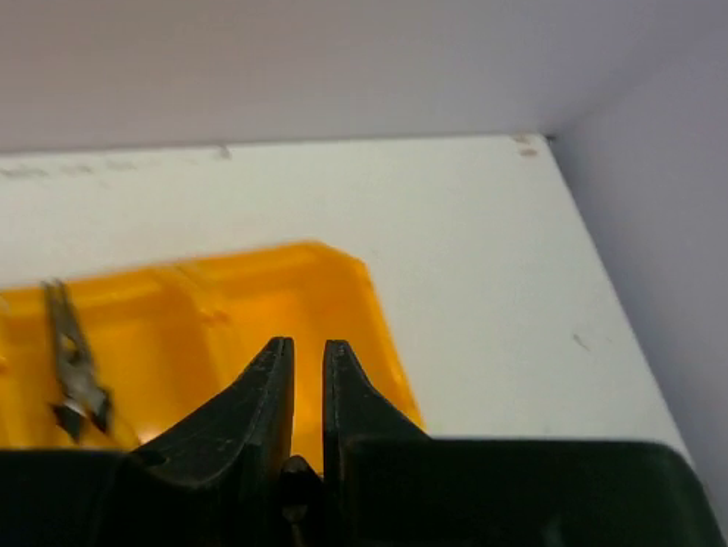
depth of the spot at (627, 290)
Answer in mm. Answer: 738 mm
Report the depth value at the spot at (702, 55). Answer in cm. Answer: 64.5 cm
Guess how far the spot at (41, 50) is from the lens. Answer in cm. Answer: 31.6 cm
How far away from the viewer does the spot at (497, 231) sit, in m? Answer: 0.625 m
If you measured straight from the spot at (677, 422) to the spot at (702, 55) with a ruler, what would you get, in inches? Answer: 16.7 in
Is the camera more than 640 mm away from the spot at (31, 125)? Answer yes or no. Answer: No
